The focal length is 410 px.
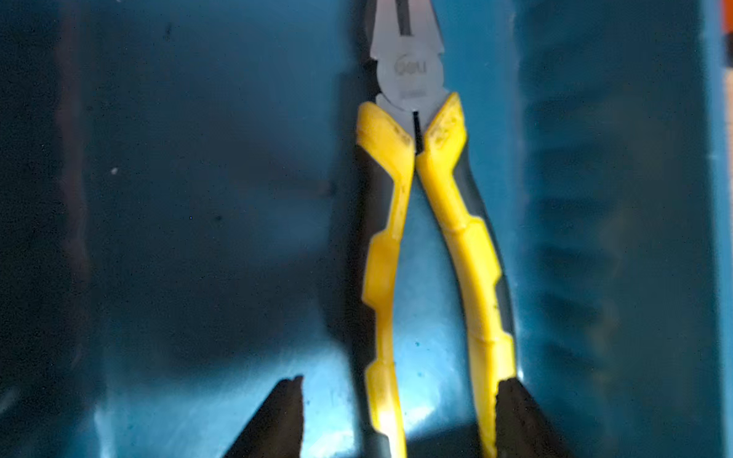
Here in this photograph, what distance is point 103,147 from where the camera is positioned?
0.115m

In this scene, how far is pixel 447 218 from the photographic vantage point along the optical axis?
5.01 inches

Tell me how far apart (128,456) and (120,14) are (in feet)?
0.373

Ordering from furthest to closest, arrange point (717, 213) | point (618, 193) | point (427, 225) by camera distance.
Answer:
point (427, 225) → point (618, 193) → point (717, 213)

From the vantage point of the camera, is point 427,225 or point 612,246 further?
point 427,225

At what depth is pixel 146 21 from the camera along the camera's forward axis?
0.113m

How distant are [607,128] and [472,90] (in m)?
0.044

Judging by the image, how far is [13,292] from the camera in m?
0.098

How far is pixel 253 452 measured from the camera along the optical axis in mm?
76

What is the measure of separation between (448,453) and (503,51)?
0.130 meters

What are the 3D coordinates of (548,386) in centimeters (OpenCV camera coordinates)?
(6.3, 4.9, 14.8)

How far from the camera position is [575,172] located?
12.6 centimetres

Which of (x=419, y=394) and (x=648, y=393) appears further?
(x=419, y=394)

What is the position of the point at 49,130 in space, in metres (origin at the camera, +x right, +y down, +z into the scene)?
(-0.078, -0.024, 0.105)

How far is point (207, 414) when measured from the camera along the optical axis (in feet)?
0.430

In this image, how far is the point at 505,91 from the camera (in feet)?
0.452

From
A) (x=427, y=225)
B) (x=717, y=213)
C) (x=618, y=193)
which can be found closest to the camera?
(x=717, y=213)

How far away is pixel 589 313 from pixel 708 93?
68 millimetres

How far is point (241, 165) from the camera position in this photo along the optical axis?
0.124m

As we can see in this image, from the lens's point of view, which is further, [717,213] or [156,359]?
[156,359]

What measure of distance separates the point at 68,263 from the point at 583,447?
0.159 m

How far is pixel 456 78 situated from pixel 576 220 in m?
0.058

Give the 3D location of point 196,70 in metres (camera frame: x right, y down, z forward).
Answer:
(-0.049, -0.043, 0.117)
